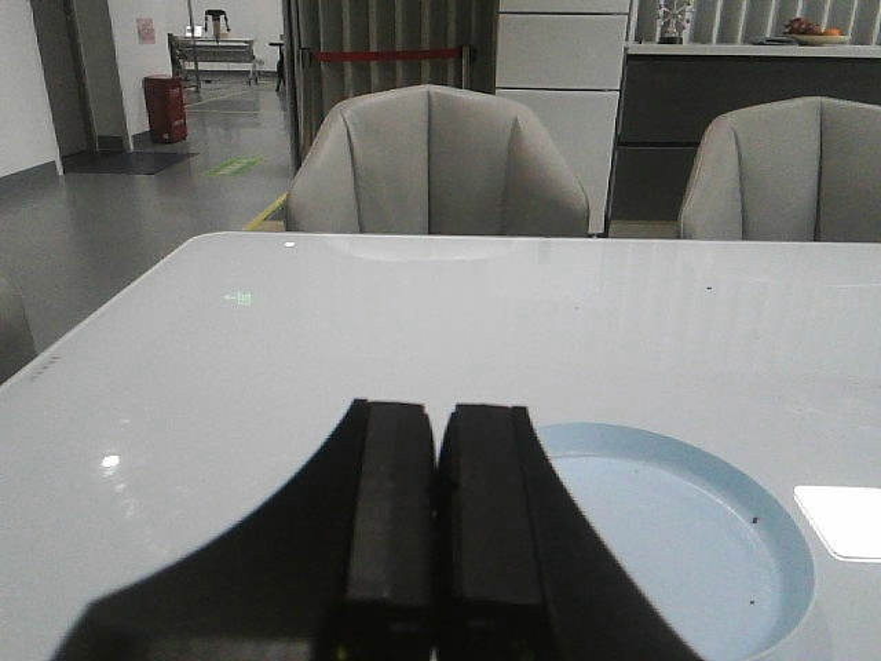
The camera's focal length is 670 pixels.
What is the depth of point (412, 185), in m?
1.158
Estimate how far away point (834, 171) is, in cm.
105.3
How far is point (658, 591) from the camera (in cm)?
33.5
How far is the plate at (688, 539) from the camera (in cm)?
39.3
